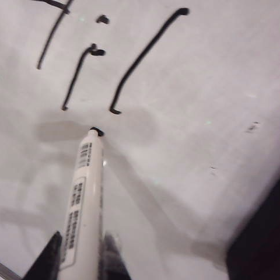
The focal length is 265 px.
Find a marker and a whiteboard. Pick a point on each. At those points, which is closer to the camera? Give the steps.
Marker: pixel (85, 192), depth ≈ 10.9 cm
Whiteboard: pixel (195, 151), depth ≈ 16.7 cm
Compare the depths: 10.9 < 16.7
Closer to the camera: marker
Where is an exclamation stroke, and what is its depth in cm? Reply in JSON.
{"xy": [143, 54], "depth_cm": 15.2}
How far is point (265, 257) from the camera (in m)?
0.153
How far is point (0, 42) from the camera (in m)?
0.174
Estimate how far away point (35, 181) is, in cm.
21.8
